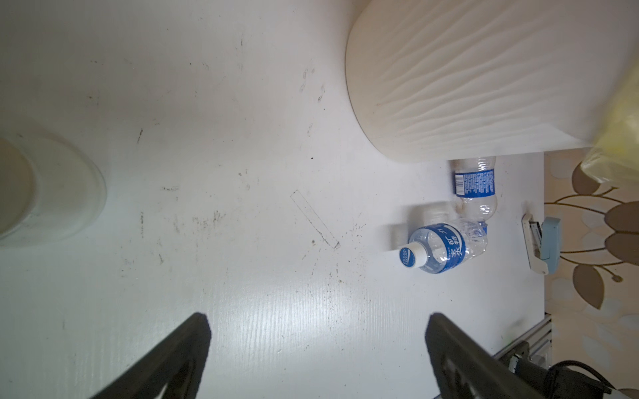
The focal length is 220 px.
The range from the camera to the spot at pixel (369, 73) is 0.25 m.
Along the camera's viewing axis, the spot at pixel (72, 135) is 0.16 m out.
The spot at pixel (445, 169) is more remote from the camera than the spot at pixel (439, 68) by 0.21 m.
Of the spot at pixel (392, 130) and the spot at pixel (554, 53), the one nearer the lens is the spot at pixel (554, 53).
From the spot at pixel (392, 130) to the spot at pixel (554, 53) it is 0.14 m.
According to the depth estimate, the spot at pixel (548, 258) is 0.55 m from the camera.
